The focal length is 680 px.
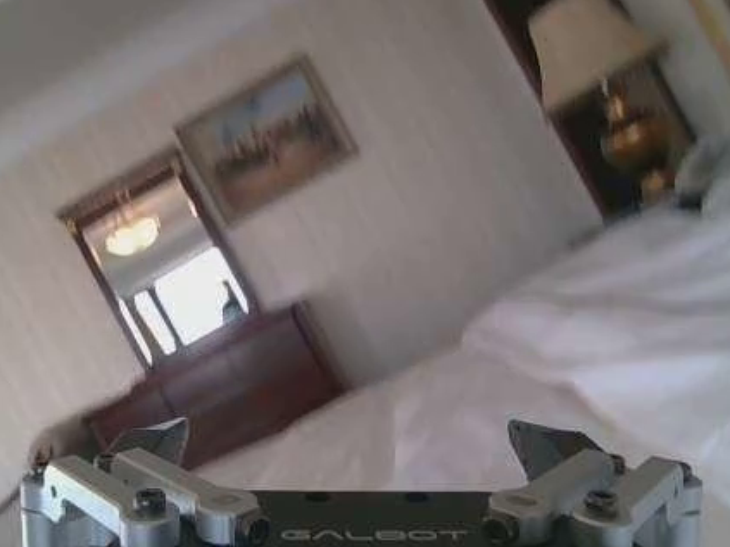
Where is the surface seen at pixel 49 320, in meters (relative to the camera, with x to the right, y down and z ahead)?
(-1.634, 0.242, 3.388)

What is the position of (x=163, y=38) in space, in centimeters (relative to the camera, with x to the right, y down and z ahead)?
(-102.1, -118.7, 335.4)

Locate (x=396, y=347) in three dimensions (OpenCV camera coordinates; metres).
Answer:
(0.151, 0.374, 3.424)

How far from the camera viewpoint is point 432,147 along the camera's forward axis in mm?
3414

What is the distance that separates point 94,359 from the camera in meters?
3.39

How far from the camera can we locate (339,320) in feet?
11.22

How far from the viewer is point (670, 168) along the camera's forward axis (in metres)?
2.19

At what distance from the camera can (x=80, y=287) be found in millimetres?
3389

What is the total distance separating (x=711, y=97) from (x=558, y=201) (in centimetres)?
134.2

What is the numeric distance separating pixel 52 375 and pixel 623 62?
9.724 ft

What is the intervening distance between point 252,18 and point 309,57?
1.164 feet

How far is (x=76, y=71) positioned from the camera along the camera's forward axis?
327.7cm

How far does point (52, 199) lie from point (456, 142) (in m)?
2.08

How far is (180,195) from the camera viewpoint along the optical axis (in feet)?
11.03

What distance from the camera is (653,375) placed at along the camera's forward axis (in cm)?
62.4

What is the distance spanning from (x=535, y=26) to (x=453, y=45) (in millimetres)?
1246

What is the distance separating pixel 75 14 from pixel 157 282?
1.30 metres

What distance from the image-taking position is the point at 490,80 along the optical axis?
341.1 cm
